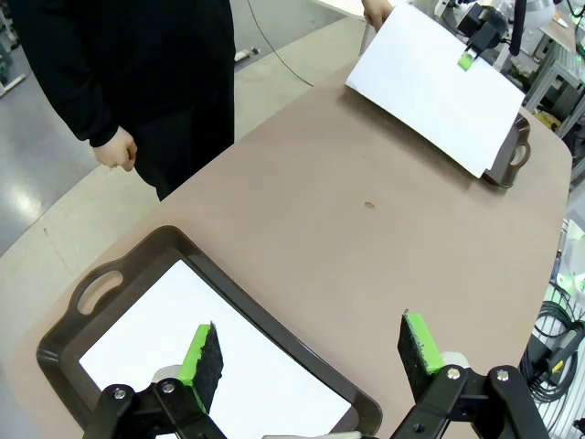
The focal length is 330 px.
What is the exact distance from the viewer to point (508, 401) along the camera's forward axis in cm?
7.1

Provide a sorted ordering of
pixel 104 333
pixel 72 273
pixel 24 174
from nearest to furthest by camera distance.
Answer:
pixel 104 333
pixel 72 273
pixel 24 174

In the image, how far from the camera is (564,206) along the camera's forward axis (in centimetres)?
55.4

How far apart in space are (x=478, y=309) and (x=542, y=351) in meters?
0.321

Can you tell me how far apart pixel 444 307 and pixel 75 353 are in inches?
20.99

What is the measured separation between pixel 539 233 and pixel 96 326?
2.541 ft

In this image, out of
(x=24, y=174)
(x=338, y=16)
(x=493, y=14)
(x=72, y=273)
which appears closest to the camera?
(x=493, y=14)

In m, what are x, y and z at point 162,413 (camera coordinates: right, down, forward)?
(-0.041, 0.061, 0.087)

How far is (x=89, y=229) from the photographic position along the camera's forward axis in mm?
1414

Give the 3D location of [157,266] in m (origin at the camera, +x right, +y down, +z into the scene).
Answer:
(-0.187, 0.060, 0.432)

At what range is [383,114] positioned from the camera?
0.609 metres

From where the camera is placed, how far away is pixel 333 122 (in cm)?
58.9

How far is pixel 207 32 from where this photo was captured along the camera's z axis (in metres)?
0.524

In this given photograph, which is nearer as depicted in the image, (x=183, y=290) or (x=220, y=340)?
(x=220, y=340)

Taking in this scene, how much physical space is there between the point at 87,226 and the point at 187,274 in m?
1.320

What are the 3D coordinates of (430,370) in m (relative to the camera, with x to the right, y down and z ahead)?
(0.046, 0.049, 0.096)

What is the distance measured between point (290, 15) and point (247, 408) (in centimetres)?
272.7

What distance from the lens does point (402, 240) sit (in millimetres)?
485

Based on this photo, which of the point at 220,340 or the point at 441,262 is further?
the point at 441,262

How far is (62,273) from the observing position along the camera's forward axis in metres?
1.300

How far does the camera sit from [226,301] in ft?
1.368

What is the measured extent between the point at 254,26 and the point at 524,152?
229.7 cm

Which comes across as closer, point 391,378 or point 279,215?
point 391,378
